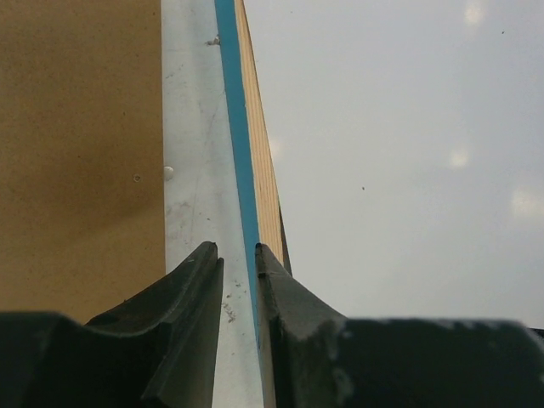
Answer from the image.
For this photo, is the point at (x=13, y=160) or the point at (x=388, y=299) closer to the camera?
the point at (x=13, y=160)

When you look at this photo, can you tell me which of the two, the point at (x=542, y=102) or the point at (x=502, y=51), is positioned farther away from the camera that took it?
the point at (x=542, y=102)

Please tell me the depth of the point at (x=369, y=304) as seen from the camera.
approx. 12.4 inches

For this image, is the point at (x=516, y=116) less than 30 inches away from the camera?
yes

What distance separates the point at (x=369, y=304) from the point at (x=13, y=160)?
approx. 10.8 inches

